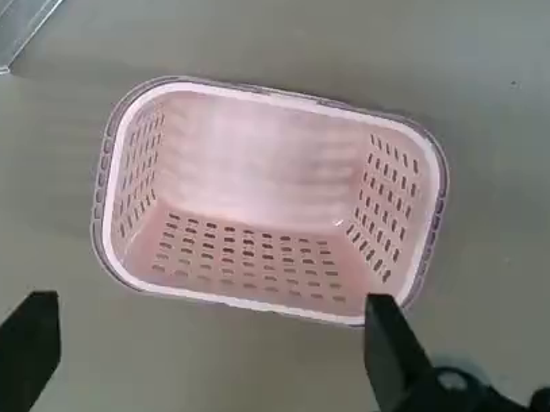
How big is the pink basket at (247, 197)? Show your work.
Physical size ≈ 29.9 cm
Edge pixels: (98, 173), (438, 228)
Size in pixels = √((438 − 98)² + (228 − 173)²) = 344 px
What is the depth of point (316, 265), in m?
0.56
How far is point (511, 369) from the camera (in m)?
0.69
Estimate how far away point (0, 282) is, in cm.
64.7
